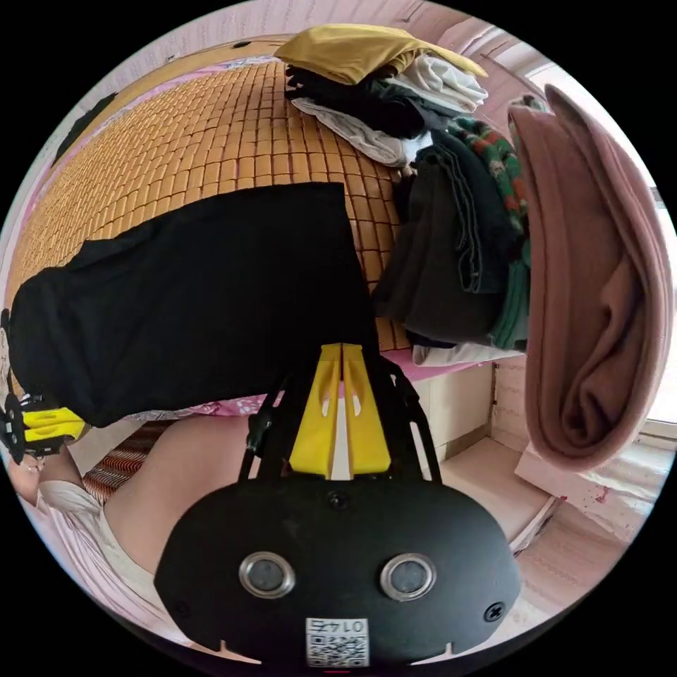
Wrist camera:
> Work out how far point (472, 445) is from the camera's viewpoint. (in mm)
1091 mm or so.
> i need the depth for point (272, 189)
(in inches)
Roughly 8.0 in from the viewpoint.
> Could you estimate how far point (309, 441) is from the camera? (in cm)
The depth is 6.6 cm.
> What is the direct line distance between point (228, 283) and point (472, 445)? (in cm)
The distance is about 160.1 cm.
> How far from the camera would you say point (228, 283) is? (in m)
I'd estimate 0.196 m.
